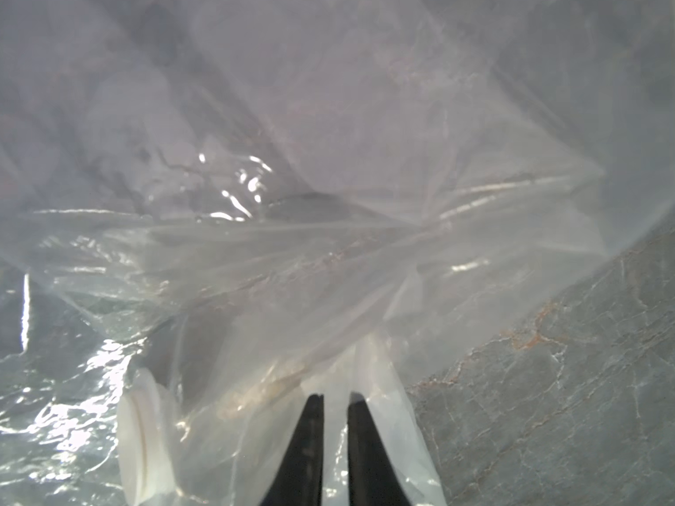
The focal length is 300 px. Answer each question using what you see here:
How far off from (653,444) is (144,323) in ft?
0.996

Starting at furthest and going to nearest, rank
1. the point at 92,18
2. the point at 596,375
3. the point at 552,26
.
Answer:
the point at 596,375, the point at 552,26, the point at 92,18

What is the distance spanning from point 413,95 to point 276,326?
0.117 m

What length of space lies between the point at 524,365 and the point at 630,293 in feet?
0.227

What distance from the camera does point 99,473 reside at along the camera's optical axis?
144 mm

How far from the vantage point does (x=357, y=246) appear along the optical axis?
14.2cm

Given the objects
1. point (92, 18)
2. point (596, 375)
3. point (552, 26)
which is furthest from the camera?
point (596, 375)

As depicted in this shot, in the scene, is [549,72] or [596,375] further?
[596,375]

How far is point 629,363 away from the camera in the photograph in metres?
0.180

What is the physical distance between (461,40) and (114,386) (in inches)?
8.50

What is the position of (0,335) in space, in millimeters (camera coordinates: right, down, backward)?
(-147, 34, -125)

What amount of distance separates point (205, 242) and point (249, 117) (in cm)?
5.4

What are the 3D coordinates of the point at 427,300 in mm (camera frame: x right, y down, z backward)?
(45, 22, -153)

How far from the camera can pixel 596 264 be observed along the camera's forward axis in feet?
0.538

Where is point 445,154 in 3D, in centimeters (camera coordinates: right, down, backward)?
(5.0, -4.3, -13.9)

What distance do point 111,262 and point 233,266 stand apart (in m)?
0.051

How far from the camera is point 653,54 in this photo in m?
0.147

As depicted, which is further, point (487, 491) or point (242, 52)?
point (487, 491)

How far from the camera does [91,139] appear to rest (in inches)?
4.55

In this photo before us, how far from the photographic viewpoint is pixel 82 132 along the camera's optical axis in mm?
115

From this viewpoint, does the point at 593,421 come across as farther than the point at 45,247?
Yes

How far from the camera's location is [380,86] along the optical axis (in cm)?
12.9

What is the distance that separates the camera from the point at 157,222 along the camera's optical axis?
4.93 inches
